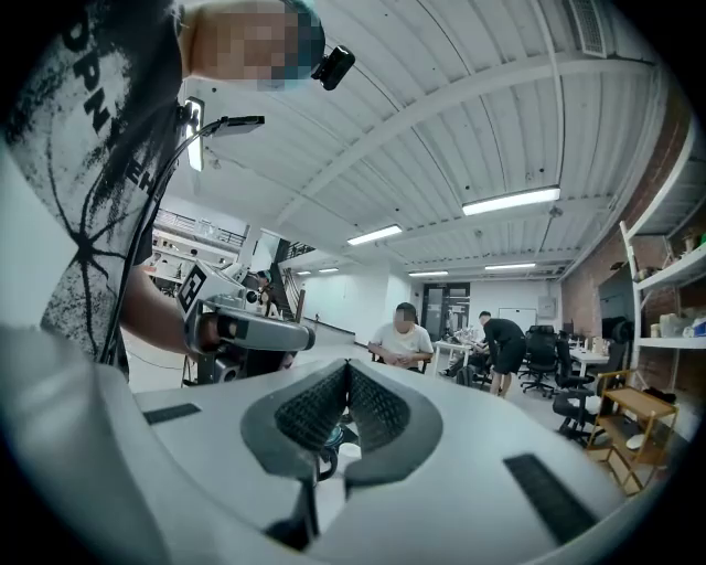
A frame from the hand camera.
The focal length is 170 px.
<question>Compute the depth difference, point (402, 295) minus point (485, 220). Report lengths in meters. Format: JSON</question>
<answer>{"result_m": 2.90}</answer>
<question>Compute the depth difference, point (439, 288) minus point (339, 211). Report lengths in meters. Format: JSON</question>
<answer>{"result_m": 1.92}</answer>
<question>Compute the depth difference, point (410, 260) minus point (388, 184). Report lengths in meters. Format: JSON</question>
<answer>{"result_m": 2.92}</answer>
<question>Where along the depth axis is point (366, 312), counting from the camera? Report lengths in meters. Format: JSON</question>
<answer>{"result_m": 5.01}</answer>
